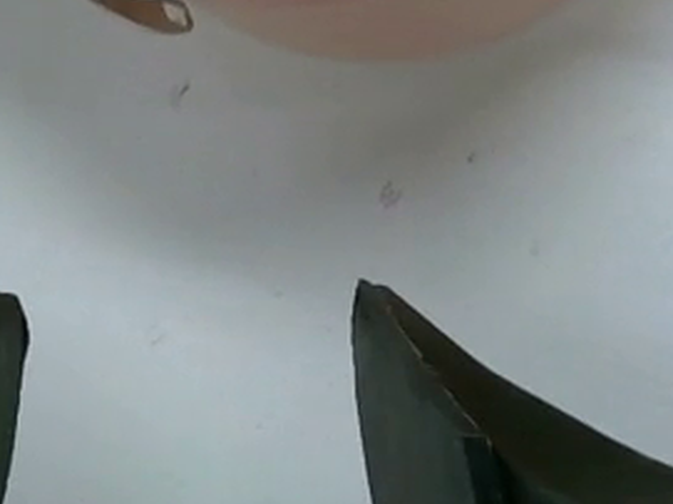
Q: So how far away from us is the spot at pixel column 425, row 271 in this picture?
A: Approx. 0.297 m.
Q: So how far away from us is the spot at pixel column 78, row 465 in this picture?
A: Approx. 0.333 m.
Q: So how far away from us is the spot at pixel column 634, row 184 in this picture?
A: Approx. 0.278 m.
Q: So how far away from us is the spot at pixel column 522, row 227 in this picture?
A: Approx. 0.288 m.
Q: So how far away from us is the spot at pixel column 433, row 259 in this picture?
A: Approx. 0.296 m.
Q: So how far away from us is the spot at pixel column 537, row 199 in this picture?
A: Approx. 0.288 m.
